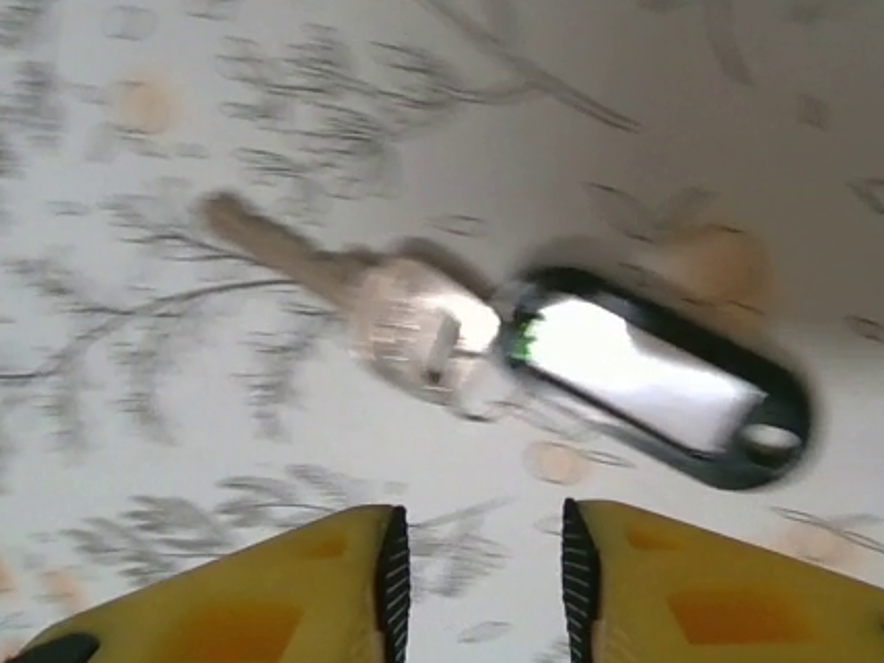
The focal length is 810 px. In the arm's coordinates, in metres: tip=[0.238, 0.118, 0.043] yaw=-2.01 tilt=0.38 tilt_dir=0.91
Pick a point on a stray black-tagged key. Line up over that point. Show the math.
Stray black-tagged key: pixel (635, 367)
Where the gripper would land: (562, 393)
Error right in the picture ~ 0.011 m
Error up in the picture ~ 0.007 m
Picture right, in the arm's axes = (cos(yaw), sin(yaw)) = (cos(-2.01), sin(-2.01)) = (-0.425, -0.905)
Picture up, in the arm's axes = (-sin(yaw), cos(yaw)) = (0.905, -0.425)
Move = error right * picture right + error up * picture up = 0.011 * (-0.425, -0.905) + 0.007 * (0.905, -0.425) = (0.002, -0.013) m
Goal = tip + move = (0.238, 0.118) + (0.002, -0.013) = (0.240, 0.105) m
Distance to move = sqrt(0.002**2 + (-0.013)**2) = 0.013 m
Lined up to begin with (within 0.02 m)? 0.013 < 0.02, so yes
